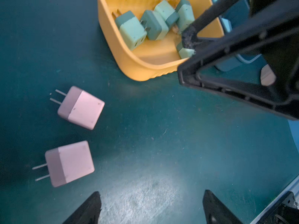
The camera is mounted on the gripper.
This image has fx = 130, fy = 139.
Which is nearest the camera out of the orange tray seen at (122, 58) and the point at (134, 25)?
orange tray seen at (122, 58)
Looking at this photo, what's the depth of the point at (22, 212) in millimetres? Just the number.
140
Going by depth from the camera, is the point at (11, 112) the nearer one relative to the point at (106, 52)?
yes
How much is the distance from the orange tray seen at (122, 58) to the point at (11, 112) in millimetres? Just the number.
150
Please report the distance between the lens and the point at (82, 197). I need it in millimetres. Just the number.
165
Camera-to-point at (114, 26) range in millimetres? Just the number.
163
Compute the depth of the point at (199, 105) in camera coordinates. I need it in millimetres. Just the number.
285
